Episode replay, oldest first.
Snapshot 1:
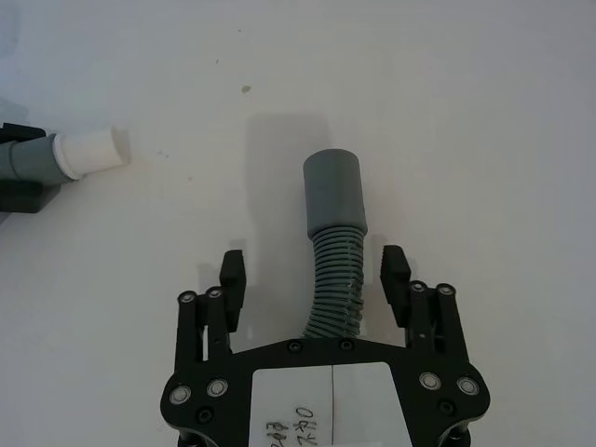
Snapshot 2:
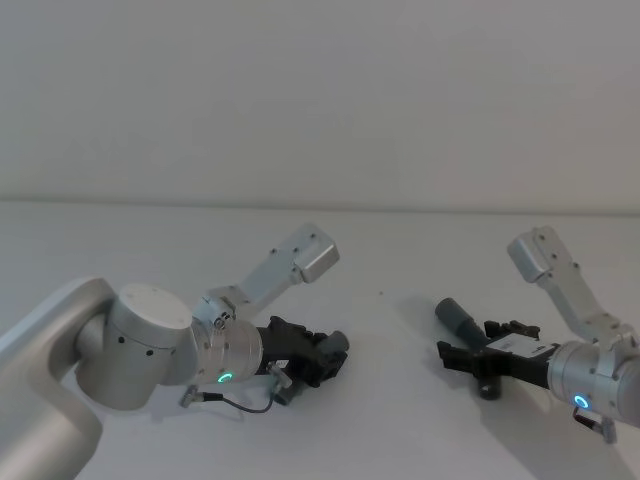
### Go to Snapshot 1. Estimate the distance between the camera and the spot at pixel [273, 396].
~0.103 meters

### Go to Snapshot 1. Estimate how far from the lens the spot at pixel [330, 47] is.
~0.243 meters

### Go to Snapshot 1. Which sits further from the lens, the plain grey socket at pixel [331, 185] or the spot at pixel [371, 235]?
The spot at pixel [371, 235]

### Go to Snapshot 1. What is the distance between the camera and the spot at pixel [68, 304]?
~0.193 meters

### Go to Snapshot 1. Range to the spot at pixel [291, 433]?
~0.094 meters

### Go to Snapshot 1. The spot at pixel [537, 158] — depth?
~0.216 meters

